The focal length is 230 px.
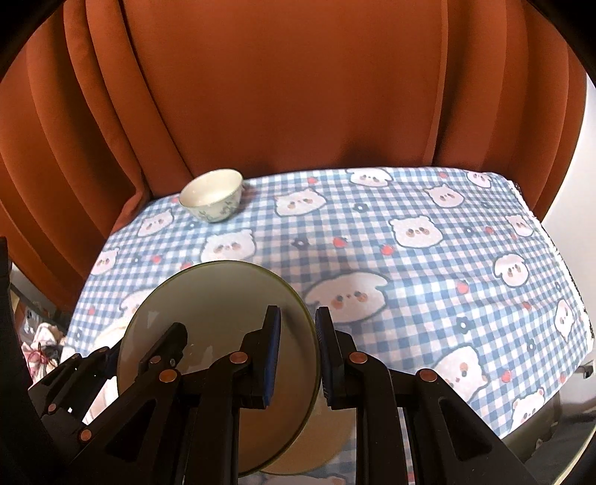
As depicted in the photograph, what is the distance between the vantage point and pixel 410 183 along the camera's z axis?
0.475 meters

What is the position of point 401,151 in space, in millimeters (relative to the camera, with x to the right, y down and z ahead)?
(254, -253, 474)

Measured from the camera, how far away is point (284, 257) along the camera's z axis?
1.199ft

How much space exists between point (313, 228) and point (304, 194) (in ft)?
0.349

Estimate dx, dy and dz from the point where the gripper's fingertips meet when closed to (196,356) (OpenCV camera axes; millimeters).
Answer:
(-69, 32, 5)

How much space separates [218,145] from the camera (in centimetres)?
44.7

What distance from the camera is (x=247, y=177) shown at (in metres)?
0.529

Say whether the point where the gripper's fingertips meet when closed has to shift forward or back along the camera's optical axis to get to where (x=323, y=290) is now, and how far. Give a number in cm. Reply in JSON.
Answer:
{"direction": "forward", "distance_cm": 19.1}

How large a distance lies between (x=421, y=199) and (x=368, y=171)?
0.141m

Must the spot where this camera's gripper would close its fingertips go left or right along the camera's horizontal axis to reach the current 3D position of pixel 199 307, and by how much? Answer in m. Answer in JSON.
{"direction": "left", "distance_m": 0.062}

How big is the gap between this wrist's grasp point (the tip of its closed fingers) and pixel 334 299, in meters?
0.189

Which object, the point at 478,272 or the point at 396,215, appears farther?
the point at 396,215

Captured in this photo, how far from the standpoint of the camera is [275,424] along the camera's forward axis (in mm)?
87

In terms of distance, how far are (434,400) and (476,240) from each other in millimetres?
439

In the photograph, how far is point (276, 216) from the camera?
43.3 cm

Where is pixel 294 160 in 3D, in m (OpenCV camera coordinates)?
(-0.005, -0.221, 0.501)

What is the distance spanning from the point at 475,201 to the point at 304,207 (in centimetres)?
42.5

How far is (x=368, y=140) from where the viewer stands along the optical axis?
0.460 meters

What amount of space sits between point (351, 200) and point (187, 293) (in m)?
0.385

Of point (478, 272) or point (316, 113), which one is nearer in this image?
point (478, 272)

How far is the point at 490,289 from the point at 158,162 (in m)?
0.722

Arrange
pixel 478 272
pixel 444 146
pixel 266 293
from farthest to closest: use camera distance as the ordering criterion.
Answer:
1. pixel 444 146
2. pixel 478 272
3. pixel 266 293

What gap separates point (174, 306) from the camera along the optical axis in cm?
12.9

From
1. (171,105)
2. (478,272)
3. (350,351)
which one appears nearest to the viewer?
(350,351)

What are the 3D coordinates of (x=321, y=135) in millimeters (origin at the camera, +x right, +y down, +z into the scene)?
(54, -264, 451)

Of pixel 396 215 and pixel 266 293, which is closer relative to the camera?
pixel 266 293

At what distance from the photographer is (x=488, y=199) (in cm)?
42.8
